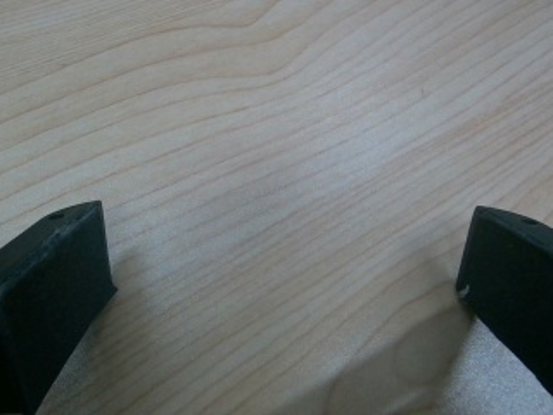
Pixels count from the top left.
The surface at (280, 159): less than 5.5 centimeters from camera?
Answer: no
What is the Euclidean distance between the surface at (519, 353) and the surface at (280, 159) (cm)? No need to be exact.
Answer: 7
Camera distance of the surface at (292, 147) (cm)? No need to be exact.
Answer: 12
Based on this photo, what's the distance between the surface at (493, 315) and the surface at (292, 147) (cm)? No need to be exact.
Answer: 7
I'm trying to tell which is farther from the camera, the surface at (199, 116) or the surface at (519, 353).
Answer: surface at (199, 116)
